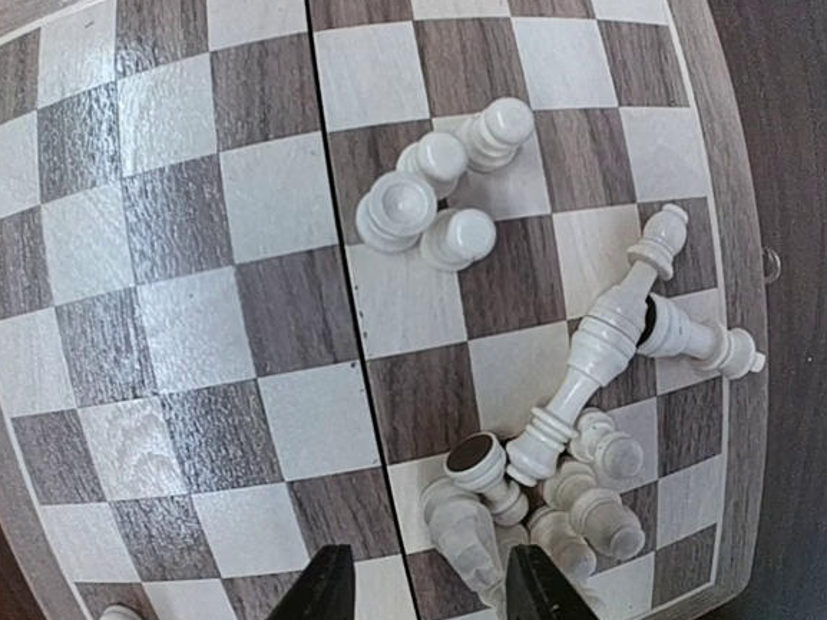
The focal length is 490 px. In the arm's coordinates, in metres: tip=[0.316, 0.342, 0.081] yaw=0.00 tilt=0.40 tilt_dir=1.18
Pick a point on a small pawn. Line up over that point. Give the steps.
Small pawn: pixel (477, 461)
Going straight down, the gripper lands at: (407, 496)
Offset right in the picture ≈ 0.016 m
Offset up in the picture ≈ 0.014 m
Picture right, in the arm's axes = (cos(yaw), sin(yaw)) = (cos(0.00), sin(0.00)) = (1.000, 0.000)
Picture up, in the arm's axes = (-sin(yaw), cos(yaw)) = (0.000, 1.000)
Move = offset right · picture right + offset up · picture up = 0.016 · (1.000, 0.000) + 0.014 · (0.000, 1.000) = (0.016, 0.014) m
Goal = tip + move = (0.316, 0.342) + (0.016, 0.014) = (0.332, 0.356) m
Distance to move = √(0.016² + 0.014²) = 0.021 m
Lined up before moving (within 0.02 m)? 0.021 ≥ 0.02, so no
